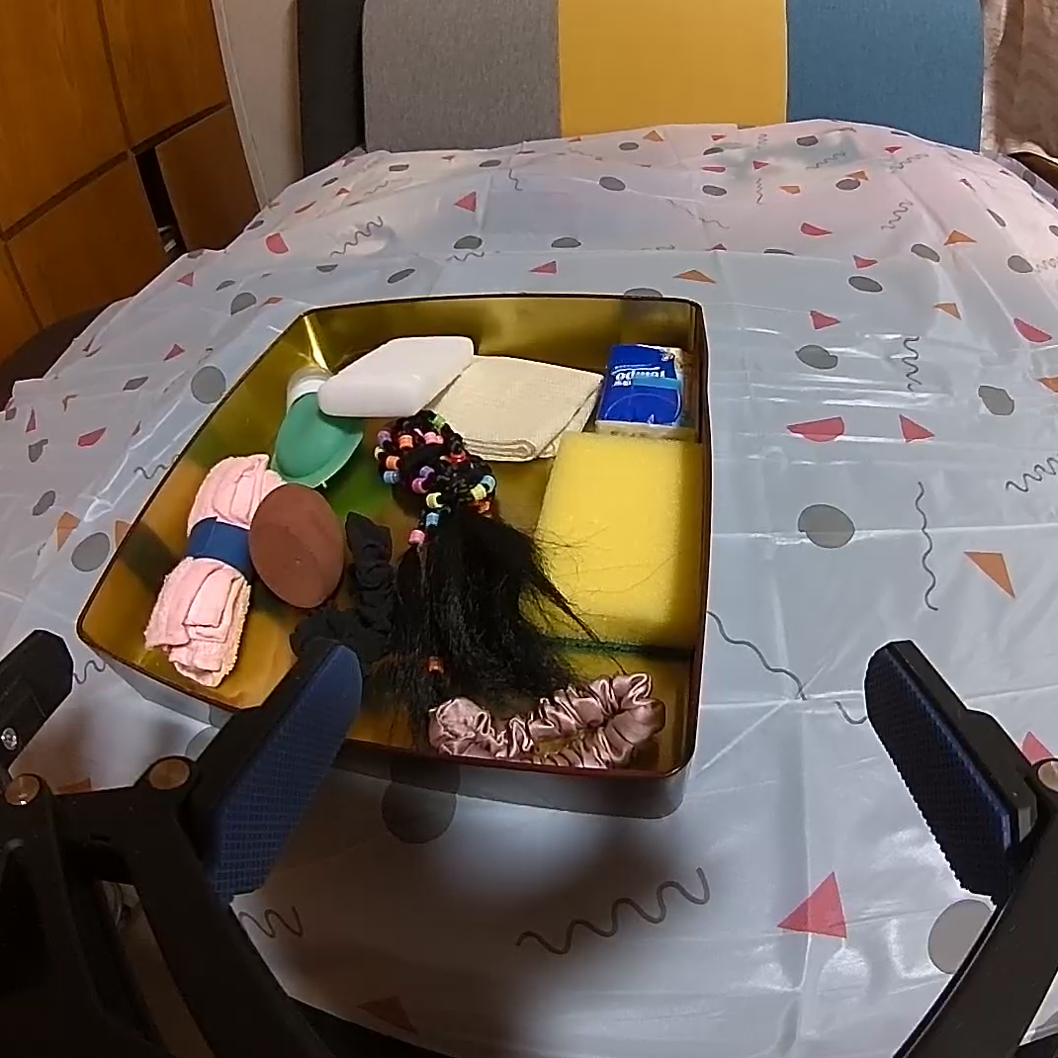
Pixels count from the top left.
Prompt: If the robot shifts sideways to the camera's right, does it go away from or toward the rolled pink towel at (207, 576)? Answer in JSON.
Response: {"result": "away from"}

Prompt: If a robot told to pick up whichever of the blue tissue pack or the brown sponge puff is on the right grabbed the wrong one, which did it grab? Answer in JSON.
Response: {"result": "the brown sponge puff"}

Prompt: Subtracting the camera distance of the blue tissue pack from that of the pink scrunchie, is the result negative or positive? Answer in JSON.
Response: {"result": "negative"}

